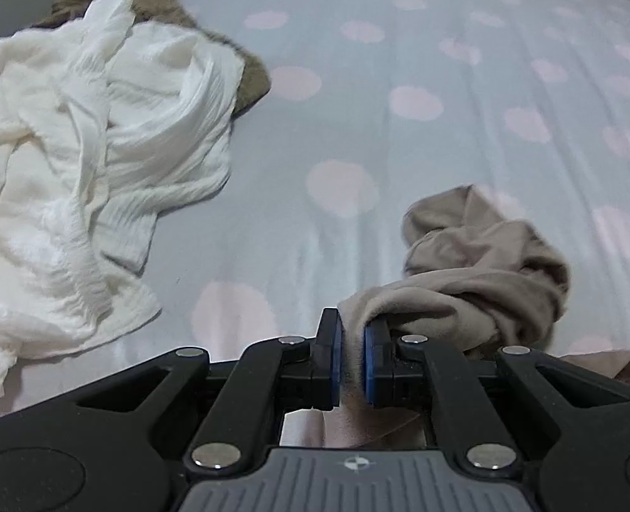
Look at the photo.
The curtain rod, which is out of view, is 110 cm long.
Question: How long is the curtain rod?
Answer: The curtain rod is 110 cm long.

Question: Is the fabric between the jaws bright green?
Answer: No, the fabric between the jaws is taupe.

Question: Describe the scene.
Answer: A black two-jaw gripper is holding a piece of taupe fabric above a pale sheet with a pink spotted pattern. A crumpled white cloth lies on the left, with a brown cloth partly behind it.

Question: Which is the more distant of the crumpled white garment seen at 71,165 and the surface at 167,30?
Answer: the surface at 167,30

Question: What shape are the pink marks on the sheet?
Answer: Round dots

